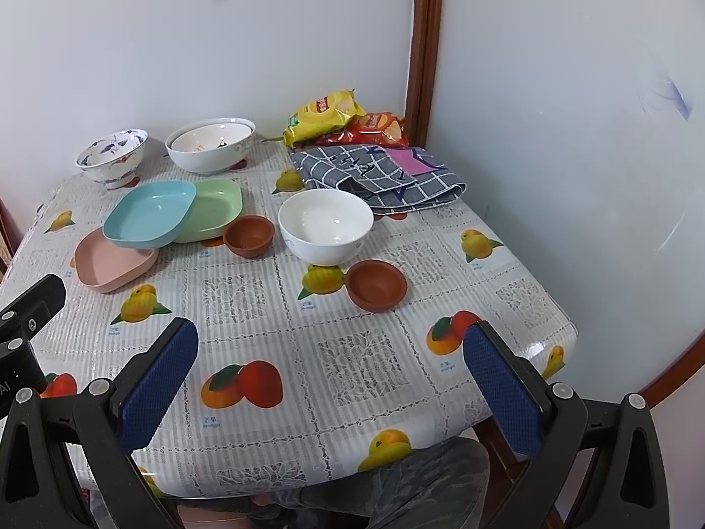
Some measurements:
1. If you read the photo like a line of English text, does the green plate near (219,206) come before or after the middle?
before
2. Drag the pink plate near (114,265) horizontally toward the nearest side edge of the frame. Which of its sides is at the back, right or left?
right
3. With the camera turning rightward, would whatever is at the centre of the current view leave the shot later or earlier than the pink plate near (114,265)?
later
